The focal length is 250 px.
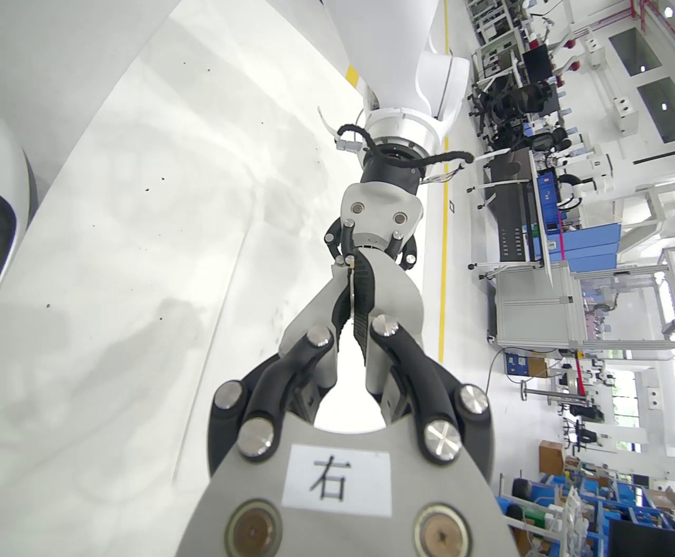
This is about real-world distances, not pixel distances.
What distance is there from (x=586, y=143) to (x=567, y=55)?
2.63m

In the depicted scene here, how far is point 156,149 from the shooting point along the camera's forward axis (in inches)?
10.33

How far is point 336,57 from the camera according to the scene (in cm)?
151.2

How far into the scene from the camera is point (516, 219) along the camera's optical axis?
8.930 ft

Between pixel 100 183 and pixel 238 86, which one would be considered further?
pixel 238 86

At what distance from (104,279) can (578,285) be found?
336.6 centimetres

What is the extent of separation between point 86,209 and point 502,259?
317.4 centimetres

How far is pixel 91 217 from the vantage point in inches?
8.59

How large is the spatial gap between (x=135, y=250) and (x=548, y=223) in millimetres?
3211

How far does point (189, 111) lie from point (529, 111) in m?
4.79

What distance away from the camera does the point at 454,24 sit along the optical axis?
142.04 inches

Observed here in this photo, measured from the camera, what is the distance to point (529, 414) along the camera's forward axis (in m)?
3.65

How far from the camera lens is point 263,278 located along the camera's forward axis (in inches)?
12.80

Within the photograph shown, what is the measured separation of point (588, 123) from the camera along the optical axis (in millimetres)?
4643

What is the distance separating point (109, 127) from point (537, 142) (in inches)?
186.32

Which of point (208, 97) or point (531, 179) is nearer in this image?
point (208, 97)

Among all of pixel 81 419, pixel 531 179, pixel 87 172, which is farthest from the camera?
pixel 531 179

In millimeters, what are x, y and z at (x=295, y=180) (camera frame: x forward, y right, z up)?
(382, -67, 136)

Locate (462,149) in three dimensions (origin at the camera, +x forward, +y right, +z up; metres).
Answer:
(3.145, 1.570, 1.544)

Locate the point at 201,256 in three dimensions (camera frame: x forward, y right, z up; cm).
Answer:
(28.0, -15.7, 1.5)

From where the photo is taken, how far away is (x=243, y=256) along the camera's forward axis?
312 millimetres

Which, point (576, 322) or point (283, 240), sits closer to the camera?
point (283, 240)

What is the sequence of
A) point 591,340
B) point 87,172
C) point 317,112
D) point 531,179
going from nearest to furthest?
point 87,172 < point 317,112 < point 591,340 < point 531,179
